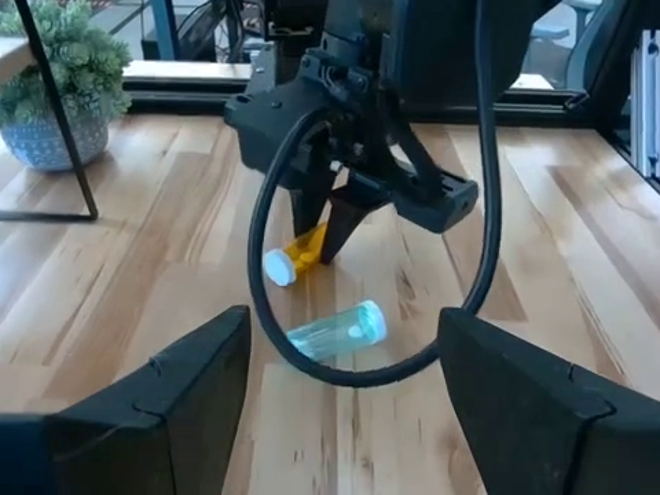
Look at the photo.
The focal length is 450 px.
Q1. Say how much deeper the spot at pixel 649,235 sits than the spot at pixel 307,301. Measure in cm.
A1. 7.8 cm

Q2. Estimate the camera's range to the blue bottle at 334,332. Measure in cm.
A2. 27.6 cm

Q3. please estimate depth for the spot at pixel 428,329
Measure in cm.
A3. 30.1 cm

Q4. Which one's nearer, the spot at pixel 530,326 or the spot at pixel 208,410?
A4. the spot at pixel 208,410

Q5. Between the spot at pixel 415,468 and the spot at pixel 227,55, which is further from where the shot was taken?
A5. the spot at pixel 227,55

Q6. Between the spot at pixel 649,235 and the spot at pixel 307,301, how far is it in cm?
A6. 30.6 cm

Q7. Report the point-to-point distance between the blue bottle at 334,332 and the spot at pixel 227,55. Measure in cm.
A7. 255.8 cm

Q8. Distance between the spot at pixel 530,326 and the spot at pixel 415,468 please
Measure in cm.
A8. 13.4 cm

